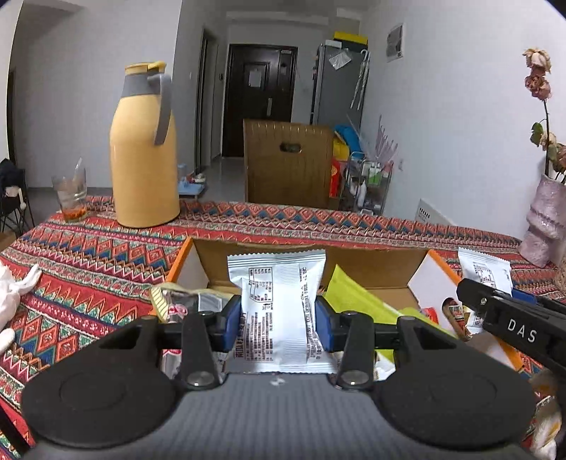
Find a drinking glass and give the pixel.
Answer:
(71, 195)

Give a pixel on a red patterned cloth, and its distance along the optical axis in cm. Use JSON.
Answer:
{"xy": [88, 262], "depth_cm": 34.0}

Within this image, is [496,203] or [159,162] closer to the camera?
[159,162]

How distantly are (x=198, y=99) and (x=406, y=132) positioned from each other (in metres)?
2.696

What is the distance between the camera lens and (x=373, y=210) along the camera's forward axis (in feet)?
6.718

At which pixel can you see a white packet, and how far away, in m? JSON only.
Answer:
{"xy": [278, 301], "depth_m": 0.151}

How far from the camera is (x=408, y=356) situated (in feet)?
0.220

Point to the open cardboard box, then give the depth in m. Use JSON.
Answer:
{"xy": [375, 264], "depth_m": 0.336}

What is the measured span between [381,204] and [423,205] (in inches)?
24.80

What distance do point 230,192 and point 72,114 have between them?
223.5 centimetres

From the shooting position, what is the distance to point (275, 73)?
156.52 inches

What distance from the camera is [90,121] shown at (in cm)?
220.8

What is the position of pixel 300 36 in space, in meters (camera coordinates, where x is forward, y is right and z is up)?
(3.601, 0.368, 3.433)

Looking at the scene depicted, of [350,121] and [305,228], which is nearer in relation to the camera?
[305,228]

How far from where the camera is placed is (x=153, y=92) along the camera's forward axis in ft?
1.232

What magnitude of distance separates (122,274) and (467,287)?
405mm

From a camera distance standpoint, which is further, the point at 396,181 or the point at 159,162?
the point at 396,181

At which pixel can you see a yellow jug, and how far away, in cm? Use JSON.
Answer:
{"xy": [143, 149], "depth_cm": 39.7}

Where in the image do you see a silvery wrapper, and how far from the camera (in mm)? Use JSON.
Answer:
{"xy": [177, 304], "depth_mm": 179}

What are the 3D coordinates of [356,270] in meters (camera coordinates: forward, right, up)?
(0.340, 0.103, -0.046)

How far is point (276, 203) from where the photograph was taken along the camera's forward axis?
3.672 ft

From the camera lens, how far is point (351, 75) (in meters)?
2.460

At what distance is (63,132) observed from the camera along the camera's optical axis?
2.217 meters
